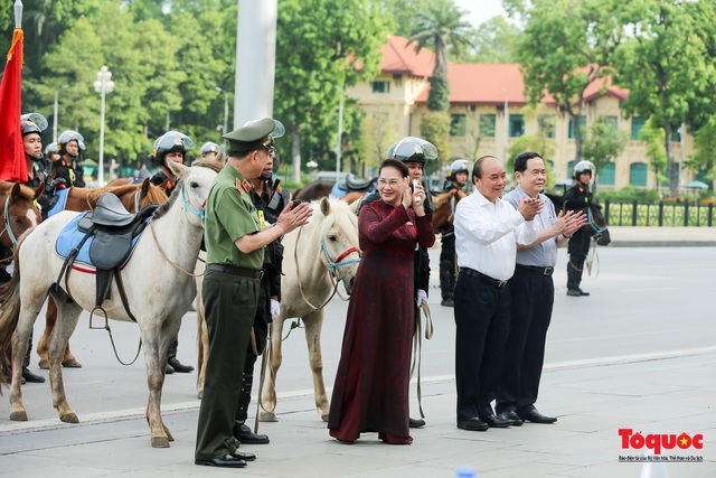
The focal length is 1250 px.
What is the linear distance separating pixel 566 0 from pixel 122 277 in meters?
74.0

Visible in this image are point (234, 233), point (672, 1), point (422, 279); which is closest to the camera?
point (234, 233)

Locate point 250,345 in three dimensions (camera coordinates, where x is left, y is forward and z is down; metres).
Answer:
(0.71, 8.22, 0.70)

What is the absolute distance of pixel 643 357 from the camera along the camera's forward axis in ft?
45.5

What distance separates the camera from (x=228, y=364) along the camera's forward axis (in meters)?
7.54

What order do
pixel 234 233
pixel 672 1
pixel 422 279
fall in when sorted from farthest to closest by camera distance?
pixel 672 1
pixel 422 279
pixel 234 233

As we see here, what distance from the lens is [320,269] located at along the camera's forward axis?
9.52 metres

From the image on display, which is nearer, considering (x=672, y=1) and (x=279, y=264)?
(x=279, y=264)

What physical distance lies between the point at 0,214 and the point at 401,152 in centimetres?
428

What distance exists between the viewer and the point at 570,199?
70.9 ft

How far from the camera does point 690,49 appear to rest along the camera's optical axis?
75500 millimetres

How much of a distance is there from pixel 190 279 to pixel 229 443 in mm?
1445

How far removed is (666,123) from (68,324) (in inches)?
2858

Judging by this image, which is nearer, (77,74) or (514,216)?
(514,216)

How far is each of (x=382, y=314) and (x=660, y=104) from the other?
71884mm

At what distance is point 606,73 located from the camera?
79.1 m

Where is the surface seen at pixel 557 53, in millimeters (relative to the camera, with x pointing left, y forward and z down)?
(-12501, 77938, -11625)

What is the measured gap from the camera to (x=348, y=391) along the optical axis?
838 centimetres

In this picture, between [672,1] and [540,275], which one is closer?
[540,275]

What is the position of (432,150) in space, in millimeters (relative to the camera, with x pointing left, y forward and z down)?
(-538, 9008, -639)

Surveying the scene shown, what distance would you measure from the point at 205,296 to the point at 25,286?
2615 millimetres

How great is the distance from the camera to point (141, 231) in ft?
29.1

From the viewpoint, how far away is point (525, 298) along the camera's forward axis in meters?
9.26
